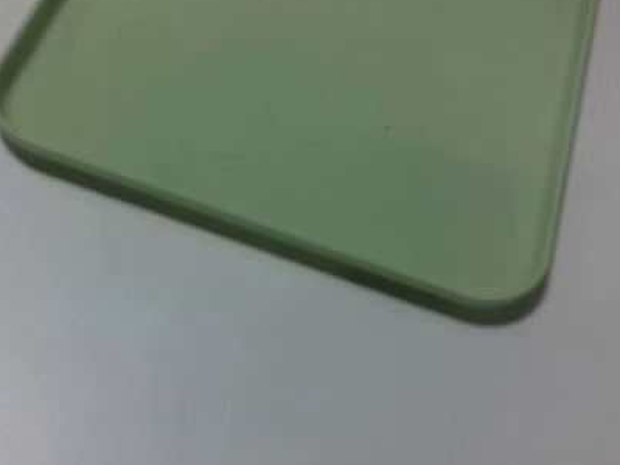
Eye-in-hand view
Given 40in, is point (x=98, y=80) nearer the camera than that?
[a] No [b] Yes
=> b
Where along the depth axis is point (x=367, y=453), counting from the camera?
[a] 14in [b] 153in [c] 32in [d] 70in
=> a
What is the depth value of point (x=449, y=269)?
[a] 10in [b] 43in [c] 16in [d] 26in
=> c
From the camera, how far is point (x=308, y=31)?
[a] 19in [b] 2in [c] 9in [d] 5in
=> a
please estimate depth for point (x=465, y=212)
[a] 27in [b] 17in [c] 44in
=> b
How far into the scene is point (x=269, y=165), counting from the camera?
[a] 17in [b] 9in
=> a
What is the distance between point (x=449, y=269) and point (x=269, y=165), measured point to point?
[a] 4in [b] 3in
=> a
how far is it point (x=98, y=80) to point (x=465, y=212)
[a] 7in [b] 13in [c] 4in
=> a
